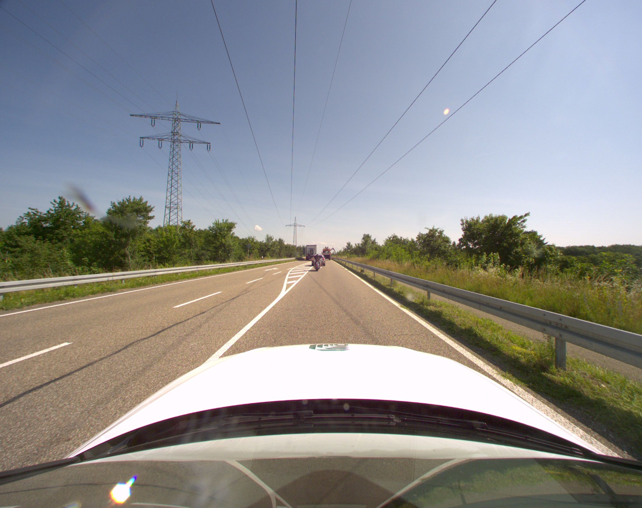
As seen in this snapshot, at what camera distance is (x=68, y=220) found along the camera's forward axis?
26693 mm

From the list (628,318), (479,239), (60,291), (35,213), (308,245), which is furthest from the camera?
(308,245)

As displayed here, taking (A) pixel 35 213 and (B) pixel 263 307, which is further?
(A) pixel 35 213

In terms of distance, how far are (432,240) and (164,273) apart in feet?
99.9

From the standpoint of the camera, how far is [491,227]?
20.9m

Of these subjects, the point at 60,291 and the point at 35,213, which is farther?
the point at 35,213

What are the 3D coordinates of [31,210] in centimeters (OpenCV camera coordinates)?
(-3101, -437, 2530)

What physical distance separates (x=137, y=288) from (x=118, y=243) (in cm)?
956

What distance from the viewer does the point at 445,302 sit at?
755cm

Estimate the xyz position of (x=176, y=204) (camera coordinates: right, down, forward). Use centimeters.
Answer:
(-3128, -990, 5038)

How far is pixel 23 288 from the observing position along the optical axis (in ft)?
24.4

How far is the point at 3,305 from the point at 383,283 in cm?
1309

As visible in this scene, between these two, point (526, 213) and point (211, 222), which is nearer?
point (526, 213)

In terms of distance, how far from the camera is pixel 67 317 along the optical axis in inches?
235

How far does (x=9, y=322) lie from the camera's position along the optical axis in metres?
5.54

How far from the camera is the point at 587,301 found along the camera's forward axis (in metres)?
6.27

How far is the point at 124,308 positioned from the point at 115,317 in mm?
1119

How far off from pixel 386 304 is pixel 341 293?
2.42 meters

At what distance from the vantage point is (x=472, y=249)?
25105 mm

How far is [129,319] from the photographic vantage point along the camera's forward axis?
5.86 meters

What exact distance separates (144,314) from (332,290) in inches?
253

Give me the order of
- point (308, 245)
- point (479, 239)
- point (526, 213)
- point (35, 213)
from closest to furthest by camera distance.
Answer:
point (526, 213) < point (479, 239) < point (35, 213) < point (308, 245)

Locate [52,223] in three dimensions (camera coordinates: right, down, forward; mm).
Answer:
(-28749, -3020, 25269)
